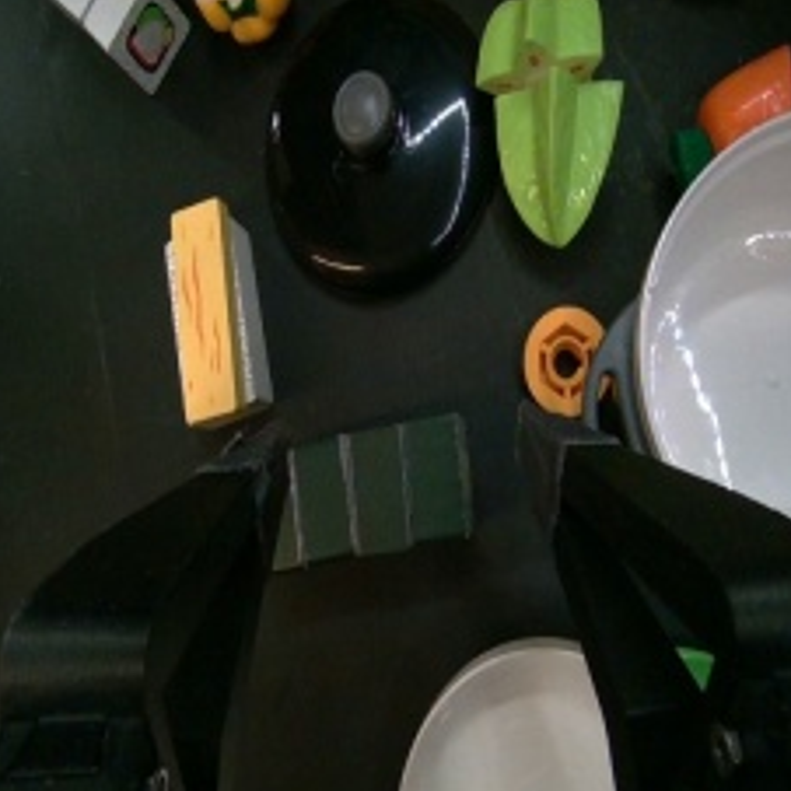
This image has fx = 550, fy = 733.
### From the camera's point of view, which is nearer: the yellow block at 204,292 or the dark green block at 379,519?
dark green block

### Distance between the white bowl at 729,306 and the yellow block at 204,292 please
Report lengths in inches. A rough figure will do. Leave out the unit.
9

